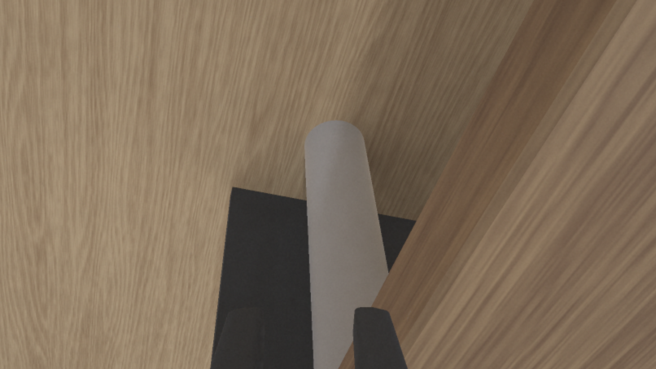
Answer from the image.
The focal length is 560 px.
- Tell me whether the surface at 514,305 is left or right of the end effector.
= right
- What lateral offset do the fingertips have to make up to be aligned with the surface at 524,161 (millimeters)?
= 44 right
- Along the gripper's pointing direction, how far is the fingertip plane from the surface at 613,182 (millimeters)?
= 19
